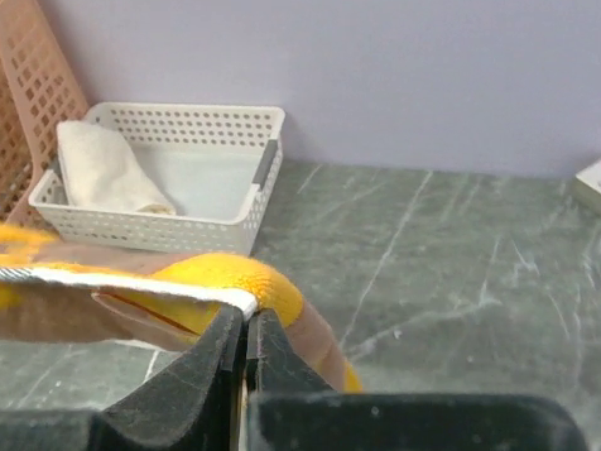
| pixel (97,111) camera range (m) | 0.791 |
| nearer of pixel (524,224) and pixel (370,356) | pixel (370,356) |
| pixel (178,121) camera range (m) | 0.788 |
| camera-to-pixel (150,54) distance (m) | 0.721 |
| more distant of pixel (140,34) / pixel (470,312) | pixel (140,34) |
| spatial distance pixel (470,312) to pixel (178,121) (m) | 0.474 |
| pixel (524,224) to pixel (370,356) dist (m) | 0.255 |
